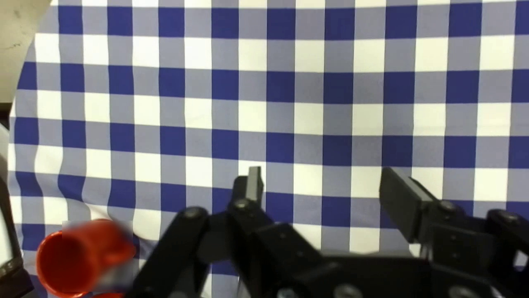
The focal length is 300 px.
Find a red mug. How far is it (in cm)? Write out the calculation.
Pixel: (98, 251)
Endpoints: (62, 230), (98, 278)
Size in pixels = sqrt((98 - 62)^2 + (278 - 230)^2) = 60 px
Actual size: about 8.0 cm
Depth = focal length * actual size / size in pixels = 300 * 8.0 / 60 = 40.0 cm
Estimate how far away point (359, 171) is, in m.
0.42
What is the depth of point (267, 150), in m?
0.44
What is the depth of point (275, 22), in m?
0.42
